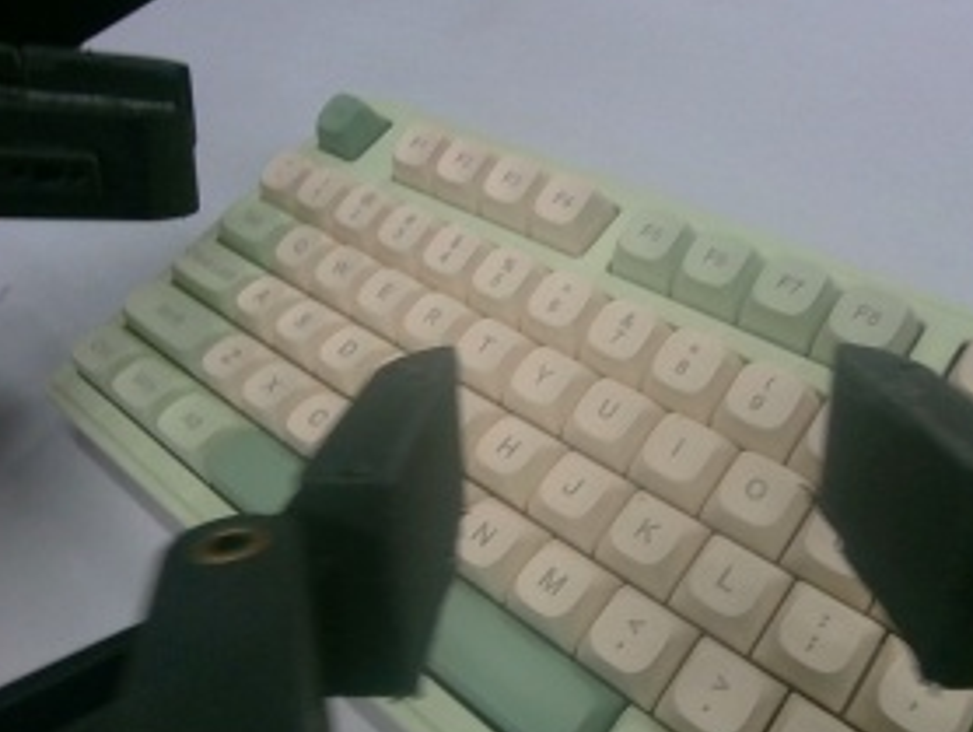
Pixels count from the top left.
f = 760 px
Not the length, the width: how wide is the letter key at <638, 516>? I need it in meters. The letter key at <638, 516>: about 0.016 meters.
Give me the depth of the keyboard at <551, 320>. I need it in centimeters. Approximately 18.5 centimeters.
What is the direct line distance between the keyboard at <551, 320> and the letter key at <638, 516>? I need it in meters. The distance is about 0.056 meters.
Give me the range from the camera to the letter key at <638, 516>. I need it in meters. Roughly 0.155 meters.
